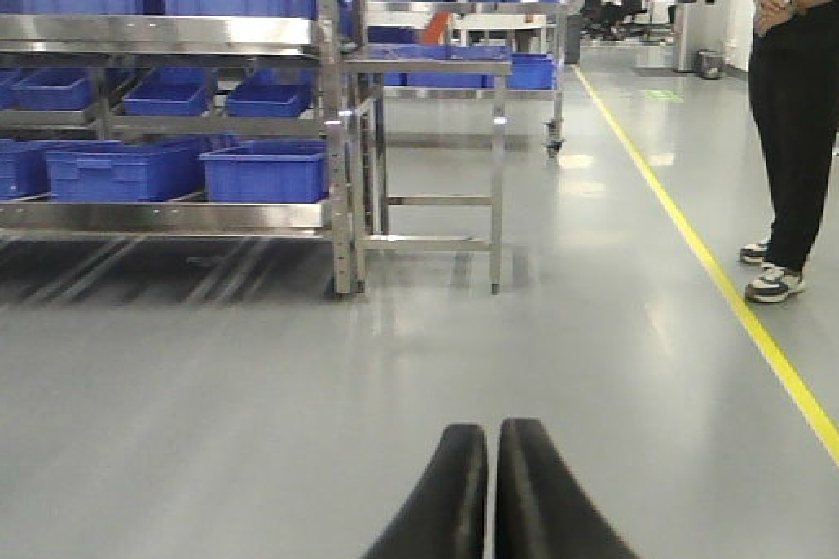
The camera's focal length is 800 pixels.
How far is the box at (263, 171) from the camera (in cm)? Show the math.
True size ~ 34.6 cm
Opposite edges: (206, 171), (325, 171)
Apparent size = 325 - 206 = 119 px
Depth = focal length * true size / apparent size = 800 * 34.6 / 119 = 232.6 cm
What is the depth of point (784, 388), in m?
2.143
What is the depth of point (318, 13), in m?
2.480
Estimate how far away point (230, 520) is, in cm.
158.1
